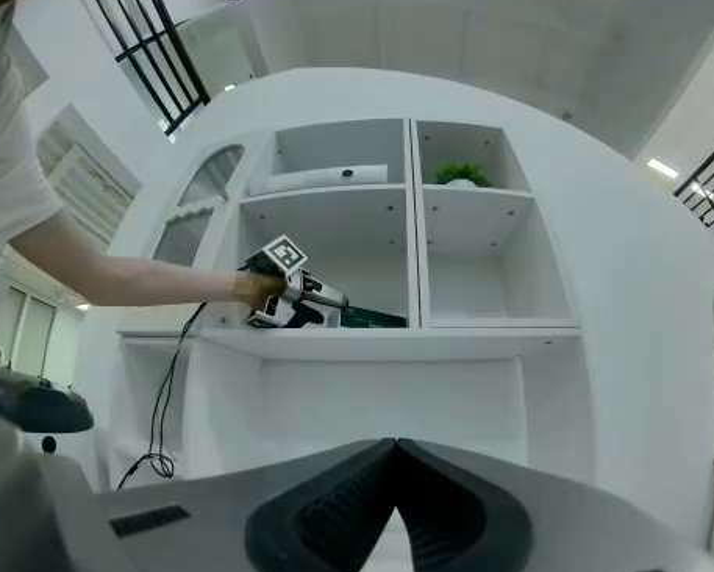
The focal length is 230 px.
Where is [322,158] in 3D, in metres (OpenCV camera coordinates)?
(-0.120, -0.415, 0.754)

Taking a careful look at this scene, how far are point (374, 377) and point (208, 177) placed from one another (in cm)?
71.7

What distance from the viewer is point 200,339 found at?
0.41 metres

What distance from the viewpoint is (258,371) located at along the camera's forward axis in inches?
22.49

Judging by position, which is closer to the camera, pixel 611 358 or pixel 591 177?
pixel 611 358

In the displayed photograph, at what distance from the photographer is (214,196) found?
22.08 inches

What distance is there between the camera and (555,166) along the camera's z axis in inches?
30.37

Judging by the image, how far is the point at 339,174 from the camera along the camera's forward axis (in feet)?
1.70

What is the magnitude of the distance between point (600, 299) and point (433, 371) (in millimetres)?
589

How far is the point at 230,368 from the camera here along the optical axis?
0.47 metres

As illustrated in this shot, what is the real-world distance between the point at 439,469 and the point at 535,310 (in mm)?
488

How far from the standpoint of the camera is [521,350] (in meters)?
0.39

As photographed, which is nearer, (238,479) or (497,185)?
(238,479)

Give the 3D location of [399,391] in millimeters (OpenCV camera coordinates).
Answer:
(94, 245, 504)

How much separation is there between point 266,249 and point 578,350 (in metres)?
0.56

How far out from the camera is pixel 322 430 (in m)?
0.49

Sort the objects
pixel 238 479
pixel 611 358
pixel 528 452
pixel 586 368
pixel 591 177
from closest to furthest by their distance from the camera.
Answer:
pixel 238 479 → pixel 586 368 → pixel 528 452 → pixel 611 358 → pixel 591 177

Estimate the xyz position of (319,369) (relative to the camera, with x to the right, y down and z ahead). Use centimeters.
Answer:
(-9.7, 20.3, 56.2)

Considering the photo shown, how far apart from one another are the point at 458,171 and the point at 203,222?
2.060 feet

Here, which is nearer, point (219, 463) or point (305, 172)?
point (219, 463)

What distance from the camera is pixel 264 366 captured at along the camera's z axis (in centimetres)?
58.8

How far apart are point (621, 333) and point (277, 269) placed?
934 mm

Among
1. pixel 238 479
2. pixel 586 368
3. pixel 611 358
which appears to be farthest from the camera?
pixel 611 358
